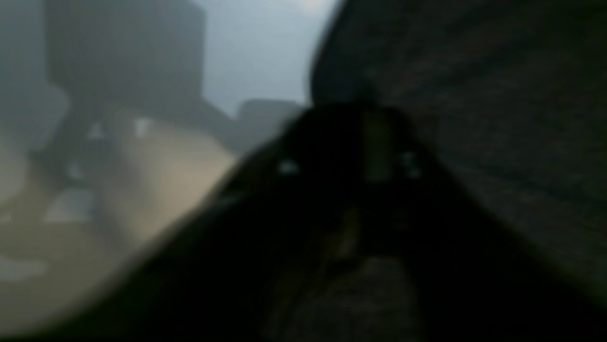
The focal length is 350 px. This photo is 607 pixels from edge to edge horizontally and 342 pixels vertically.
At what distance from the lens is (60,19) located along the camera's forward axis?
0.119m

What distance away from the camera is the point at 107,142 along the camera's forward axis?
0.430ft

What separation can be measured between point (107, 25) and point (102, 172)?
52 mm

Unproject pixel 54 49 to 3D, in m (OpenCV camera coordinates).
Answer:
(-0.083, -0.041, 0.123)

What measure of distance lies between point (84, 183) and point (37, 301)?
0.063m

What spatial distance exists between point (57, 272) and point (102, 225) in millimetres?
32

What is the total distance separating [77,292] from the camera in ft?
0.513

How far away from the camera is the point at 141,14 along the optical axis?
114 millimetres

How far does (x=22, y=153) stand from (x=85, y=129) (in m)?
0.027

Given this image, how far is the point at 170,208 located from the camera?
0.449 feet

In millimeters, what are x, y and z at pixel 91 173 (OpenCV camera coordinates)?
(-77, 1, 136)

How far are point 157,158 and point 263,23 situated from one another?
0.201 ft

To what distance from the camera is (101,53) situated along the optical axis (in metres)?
0.121

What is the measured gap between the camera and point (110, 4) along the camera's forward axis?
0.376ft

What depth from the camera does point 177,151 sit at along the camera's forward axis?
0.128 metres

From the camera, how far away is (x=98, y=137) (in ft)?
0.429

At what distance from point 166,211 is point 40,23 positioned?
7.5 centimetres

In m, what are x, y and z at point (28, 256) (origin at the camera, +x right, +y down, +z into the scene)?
(-0.109, 0.034, 0.153)
